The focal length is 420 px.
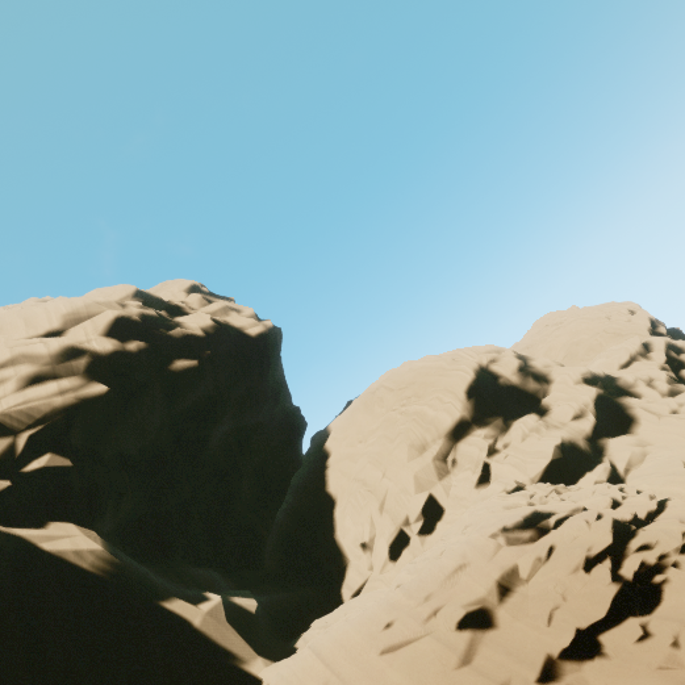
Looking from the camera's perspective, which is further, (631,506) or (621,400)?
(621,400)

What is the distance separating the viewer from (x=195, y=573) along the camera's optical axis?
60.1ft

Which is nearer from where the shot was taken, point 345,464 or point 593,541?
point 593,541

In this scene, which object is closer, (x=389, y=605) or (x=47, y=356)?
(x=389, y=605)

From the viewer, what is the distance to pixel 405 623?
10.9 m

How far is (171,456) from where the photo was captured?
2490 cm

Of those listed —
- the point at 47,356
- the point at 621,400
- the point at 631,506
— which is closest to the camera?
the point at 631,506

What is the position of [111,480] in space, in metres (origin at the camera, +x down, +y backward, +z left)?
(7.01, -20.22, 11.68)

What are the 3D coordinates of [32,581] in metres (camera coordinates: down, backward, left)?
(8.51, -13.91, 11.01)

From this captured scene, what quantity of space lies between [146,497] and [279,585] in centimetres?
844

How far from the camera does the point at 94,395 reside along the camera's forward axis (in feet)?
71.7

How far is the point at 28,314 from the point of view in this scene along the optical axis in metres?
28.8

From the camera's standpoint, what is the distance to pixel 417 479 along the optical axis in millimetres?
20299

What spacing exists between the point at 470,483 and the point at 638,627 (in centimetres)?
928

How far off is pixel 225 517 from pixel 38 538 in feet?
36.2

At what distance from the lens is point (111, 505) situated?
1972cm

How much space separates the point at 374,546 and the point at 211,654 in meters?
8.47

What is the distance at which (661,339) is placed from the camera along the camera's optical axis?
3540 cm

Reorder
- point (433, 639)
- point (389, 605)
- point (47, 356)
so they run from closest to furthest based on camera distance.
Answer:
1. point (433, 639)
2. point (389, 605)
3. point (47, 356)

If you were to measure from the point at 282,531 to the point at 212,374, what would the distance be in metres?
12.4

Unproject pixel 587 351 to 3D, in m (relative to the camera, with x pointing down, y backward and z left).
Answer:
(1.09, -42.45, -23.62)

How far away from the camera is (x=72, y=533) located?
51.3 feet

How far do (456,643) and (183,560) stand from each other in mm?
15462
